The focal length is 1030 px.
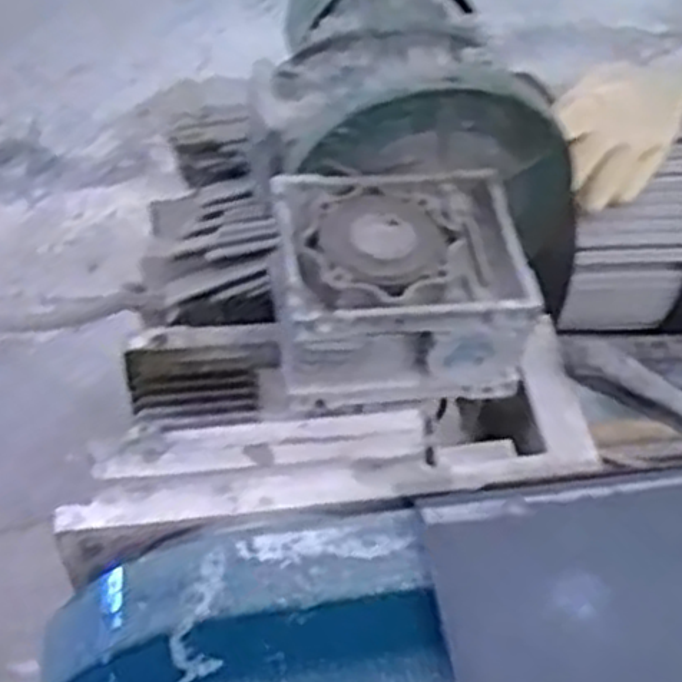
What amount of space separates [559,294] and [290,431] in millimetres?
323

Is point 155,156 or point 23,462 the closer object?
point 23,462

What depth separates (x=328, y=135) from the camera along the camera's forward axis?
0.641 metres

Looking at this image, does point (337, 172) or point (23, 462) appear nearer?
point (337, 172)

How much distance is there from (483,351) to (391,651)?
18.1cm

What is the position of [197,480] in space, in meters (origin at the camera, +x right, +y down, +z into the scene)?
(-0.085, 0.083, 0.617)

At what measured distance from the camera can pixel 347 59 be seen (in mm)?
692

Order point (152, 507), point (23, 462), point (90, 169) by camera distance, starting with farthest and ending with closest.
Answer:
point (90, 169), point (23, 462), point (152, 507)

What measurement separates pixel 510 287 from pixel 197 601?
0.245m

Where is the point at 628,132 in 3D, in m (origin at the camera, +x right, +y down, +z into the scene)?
(0.237, -0.172, 0.841)

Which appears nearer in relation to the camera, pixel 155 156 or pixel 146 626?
pixel 146 626

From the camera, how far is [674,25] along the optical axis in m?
1.912

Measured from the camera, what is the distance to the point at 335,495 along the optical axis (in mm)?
623

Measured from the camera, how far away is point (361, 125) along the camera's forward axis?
63.6cm

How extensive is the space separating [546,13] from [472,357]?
142.8 centimetres

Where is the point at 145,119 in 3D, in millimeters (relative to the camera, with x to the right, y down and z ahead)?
(-317, -359, 1677)

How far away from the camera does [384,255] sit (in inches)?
23.70

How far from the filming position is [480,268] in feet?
2.037

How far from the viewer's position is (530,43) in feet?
6.060

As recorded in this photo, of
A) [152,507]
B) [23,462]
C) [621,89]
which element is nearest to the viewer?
[152,507]

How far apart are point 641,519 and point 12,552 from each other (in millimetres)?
889

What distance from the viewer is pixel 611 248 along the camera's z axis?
84.8cm

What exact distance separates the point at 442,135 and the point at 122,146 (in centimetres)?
111.6
